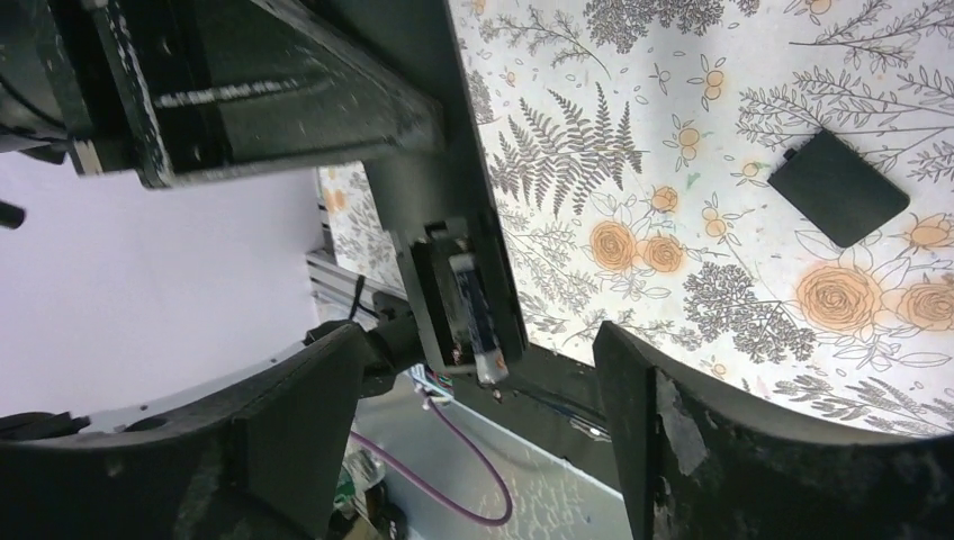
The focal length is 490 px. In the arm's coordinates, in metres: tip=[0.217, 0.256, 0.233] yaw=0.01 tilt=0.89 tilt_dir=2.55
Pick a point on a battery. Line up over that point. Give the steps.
Battery: pixel (488, 354)
Spot straight below the gripper: (519, 314)
Offset right in the picture ≈ -0.003 m
Offset up in the picture ≈ -0.012 m
Picture right, in the arm's axes = (cos(yaw), sin(yaw)) = (cos(0.01), sin(0.01)) = (1.000, 0.010)
Picture up, in the arm's axes = (-sin(yaw), cos(yaw)) = (-0.010, 1.000)
Move = offset right × picture right + offset up × picture up = -0.003 × (1.000, 0.010) + (-0.012) × (-0.010, 1.000) = (-0.003, -0.012) m
New position = tip + move = (0.217, 0.256) + (-0.003, -0.012) = (0.214, 0.244) m
Distance to move = √((-0.003)² + (-0.012)²) = 0.012 m
Lined up before the move (within 0.02 m)? 0.012 < 0.02, so yes
